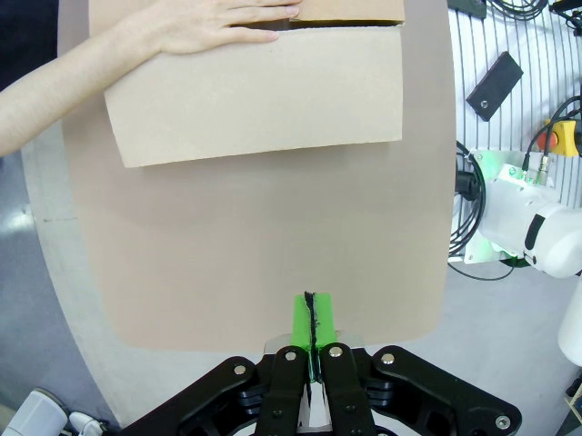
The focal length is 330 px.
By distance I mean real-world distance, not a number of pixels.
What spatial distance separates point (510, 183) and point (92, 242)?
748mm

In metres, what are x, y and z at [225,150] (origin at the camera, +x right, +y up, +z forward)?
(-0.066, 0.074, 0.332)

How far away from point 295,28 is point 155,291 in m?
0.442

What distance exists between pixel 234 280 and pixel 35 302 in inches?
75.60

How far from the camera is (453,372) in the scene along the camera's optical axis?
161.4 centimetres

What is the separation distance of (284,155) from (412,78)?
8.21 inches

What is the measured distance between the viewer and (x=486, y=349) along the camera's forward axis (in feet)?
5.090

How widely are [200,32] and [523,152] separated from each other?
0.636 metres

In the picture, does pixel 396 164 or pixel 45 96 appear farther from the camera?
pixel 396 164

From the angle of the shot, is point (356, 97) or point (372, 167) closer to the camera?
point (356, 97)

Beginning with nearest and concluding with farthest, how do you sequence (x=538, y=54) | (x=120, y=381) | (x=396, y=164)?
(x=396, y=164)
(x=538, y=54)
(x=120, y=381)

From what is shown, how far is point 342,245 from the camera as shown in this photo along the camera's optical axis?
18.75 inches

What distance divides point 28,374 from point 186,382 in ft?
5.020

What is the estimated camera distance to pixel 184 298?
51.1 centimetres

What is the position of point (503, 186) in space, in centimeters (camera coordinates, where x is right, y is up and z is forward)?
(40.4, 6.5, 52.6)

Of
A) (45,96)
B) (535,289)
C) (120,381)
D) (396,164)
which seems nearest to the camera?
(45,96)

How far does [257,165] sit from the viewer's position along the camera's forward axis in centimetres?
44.2

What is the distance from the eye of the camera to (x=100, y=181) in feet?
1.478

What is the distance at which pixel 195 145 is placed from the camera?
33.0cm

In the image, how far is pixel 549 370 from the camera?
166.7cm

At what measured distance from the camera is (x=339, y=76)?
1.000ft

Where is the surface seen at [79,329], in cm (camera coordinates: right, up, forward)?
(-125.7, -65.0, 162.6)

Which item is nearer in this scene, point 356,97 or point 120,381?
point 356,97
